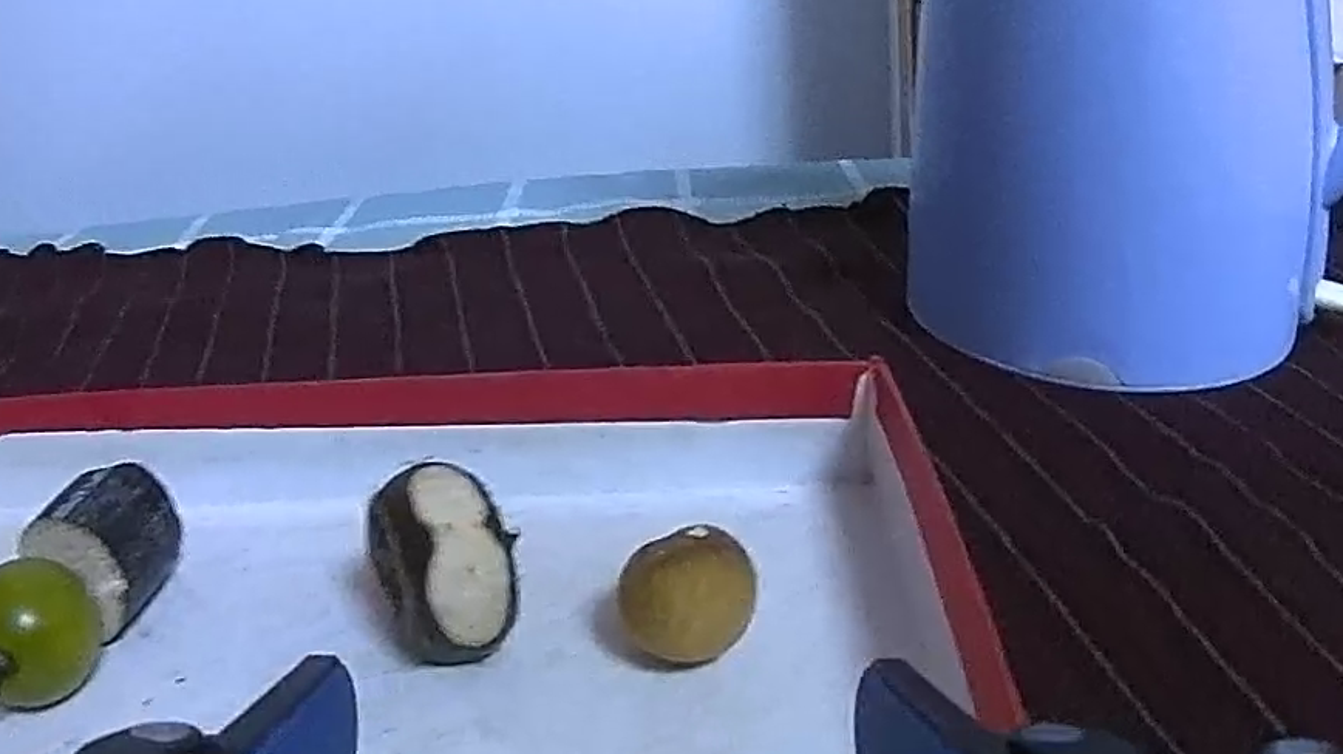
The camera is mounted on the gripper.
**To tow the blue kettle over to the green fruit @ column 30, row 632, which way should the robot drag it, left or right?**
Left.

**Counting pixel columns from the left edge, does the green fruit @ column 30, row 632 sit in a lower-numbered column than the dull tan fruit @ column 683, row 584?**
Yes.

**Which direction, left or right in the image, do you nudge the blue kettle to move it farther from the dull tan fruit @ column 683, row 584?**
Right.

